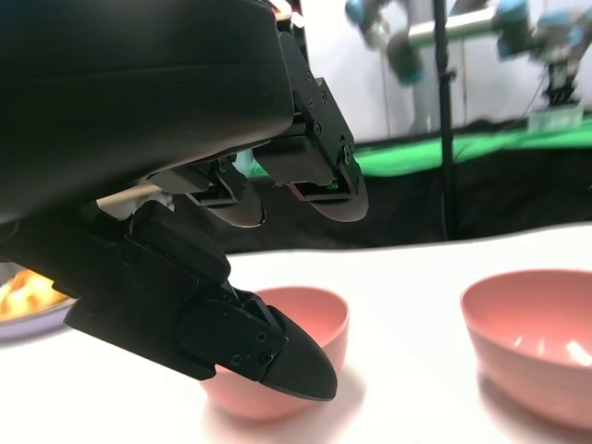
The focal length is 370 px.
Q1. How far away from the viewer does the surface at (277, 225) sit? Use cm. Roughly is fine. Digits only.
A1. 95

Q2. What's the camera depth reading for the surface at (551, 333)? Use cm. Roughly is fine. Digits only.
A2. 25

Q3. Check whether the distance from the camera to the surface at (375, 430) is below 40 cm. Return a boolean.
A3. True

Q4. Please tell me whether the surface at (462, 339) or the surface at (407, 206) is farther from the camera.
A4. surface at (407, 206)

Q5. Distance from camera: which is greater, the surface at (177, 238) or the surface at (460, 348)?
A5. surface at (460, 348)

